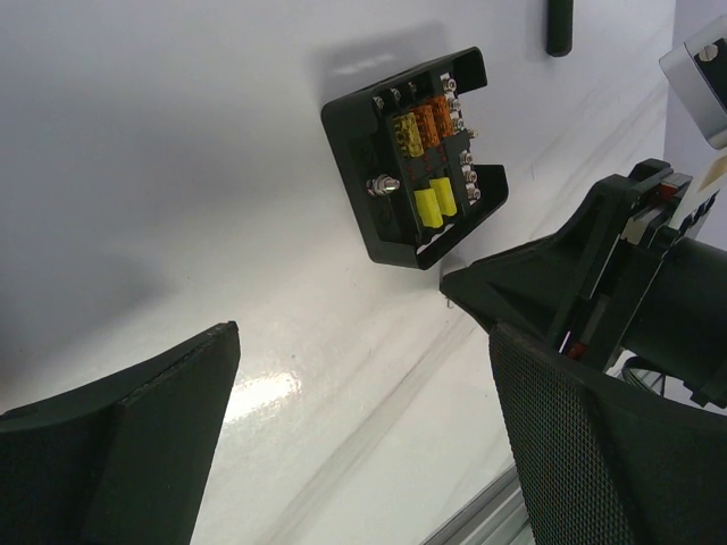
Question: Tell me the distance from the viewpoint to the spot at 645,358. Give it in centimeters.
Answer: approx. 18.5 cm

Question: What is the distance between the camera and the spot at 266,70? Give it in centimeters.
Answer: approx. 18.3 cm

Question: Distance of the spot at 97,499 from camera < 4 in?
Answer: yep

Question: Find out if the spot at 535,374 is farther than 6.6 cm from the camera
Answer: yep

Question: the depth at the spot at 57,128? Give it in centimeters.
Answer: approx. 13.8 cm

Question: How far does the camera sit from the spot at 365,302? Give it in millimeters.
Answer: approx. 236 mm

